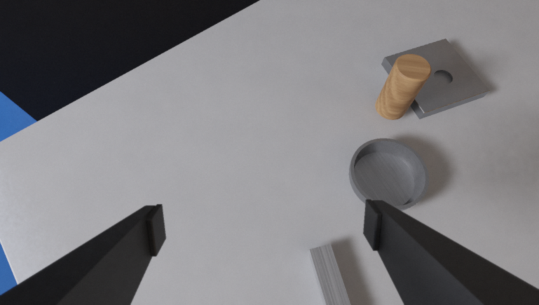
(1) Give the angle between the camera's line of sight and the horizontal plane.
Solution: 63 deg
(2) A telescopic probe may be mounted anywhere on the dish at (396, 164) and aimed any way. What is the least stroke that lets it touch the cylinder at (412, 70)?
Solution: 3.4 cm
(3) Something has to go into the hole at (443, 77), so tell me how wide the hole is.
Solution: 1.9 cm
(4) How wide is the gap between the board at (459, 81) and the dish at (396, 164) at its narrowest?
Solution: 4.9 cm
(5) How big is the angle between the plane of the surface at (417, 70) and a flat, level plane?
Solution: 0 deg
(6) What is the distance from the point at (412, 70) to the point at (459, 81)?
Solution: 9.4 cm
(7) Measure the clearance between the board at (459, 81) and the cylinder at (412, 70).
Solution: 0.5 cm
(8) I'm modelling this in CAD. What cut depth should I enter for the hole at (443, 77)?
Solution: 0.3 cm
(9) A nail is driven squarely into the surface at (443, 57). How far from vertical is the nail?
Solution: 0 deg
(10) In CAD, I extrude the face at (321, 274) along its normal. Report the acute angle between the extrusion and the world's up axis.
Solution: 0 deg
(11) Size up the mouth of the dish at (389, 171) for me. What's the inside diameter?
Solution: 6.1 cm
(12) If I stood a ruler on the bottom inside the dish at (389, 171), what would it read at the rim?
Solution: 1.7 cm
